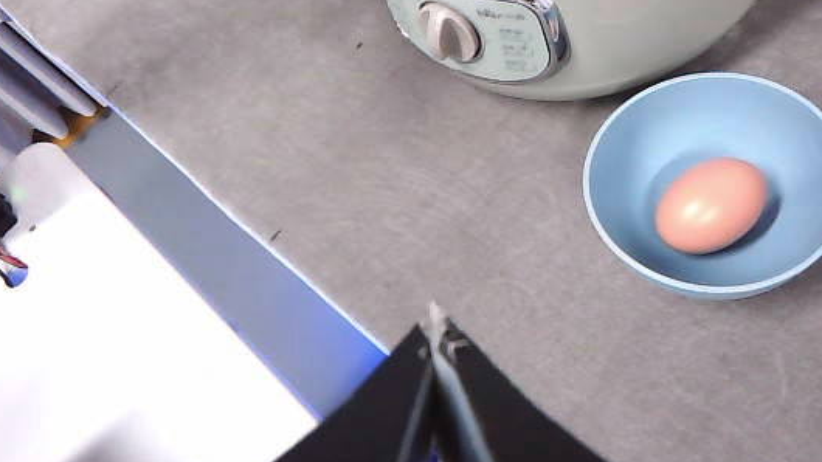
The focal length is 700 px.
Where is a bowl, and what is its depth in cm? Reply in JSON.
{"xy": [692, 120], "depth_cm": 37.5}
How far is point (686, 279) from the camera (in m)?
0.35
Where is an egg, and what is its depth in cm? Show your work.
Location: (712, 205)
Endpoints: (671, 246), (751, 166)
Apparent size = √((751 - 671)² + (246 - 166)²) = 113 px
Real size ≈ 5.6 cm
Distance from the camera = focal length · real size / apparent size = 700 · 5.6 / 113 = 34.7 cm
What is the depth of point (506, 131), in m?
0.45
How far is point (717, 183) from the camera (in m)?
0.35
